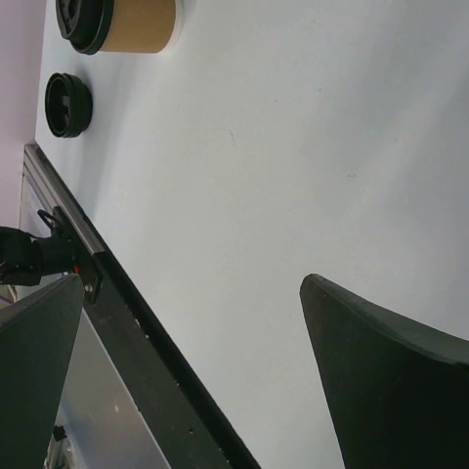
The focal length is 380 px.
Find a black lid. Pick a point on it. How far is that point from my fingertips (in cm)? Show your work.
Where the fingertips would meet: pixel (190, 280), depth: about 14.9 cm
Black lid: pixel (68, 105), depth: about 53.6 cm
Ahead = object depth - fingertip depth = 53.6 - 14.9 = 38.7 cm
Right of the fingertips: about -17.5 cm
Down from the fingertips: about -20.3 cm
Distance = sqrt(ahead^2 + right^2 + down^2) = sqrt(38.7^2 + (-17.5)^2 + (-20.3)^2) = 47.1 cm
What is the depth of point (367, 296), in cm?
26.6
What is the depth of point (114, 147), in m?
0.517
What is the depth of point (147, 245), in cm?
48.4
